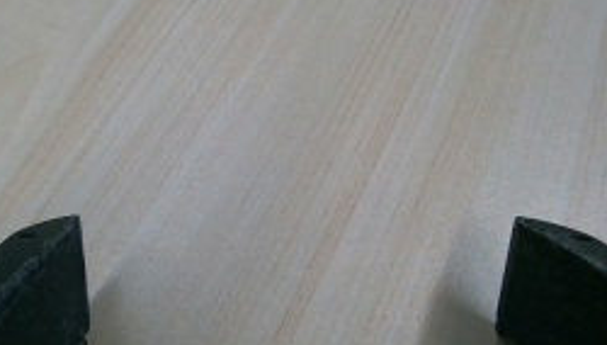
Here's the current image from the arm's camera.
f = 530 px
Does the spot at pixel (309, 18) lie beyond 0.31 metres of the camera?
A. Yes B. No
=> B. No
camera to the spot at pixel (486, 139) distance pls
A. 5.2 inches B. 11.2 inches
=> A. 5.2 inches
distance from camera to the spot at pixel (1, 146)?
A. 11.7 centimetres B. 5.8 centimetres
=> A. 11.7 centimetres
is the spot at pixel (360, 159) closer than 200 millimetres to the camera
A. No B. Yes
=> B. Yes
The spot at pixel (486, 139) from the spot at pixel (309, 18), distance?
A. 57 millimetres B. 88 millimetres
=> A. 57 millimetres
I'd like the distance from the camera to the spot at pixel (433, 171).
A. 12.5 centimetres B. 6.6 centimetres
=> A. 12.5 centimetres
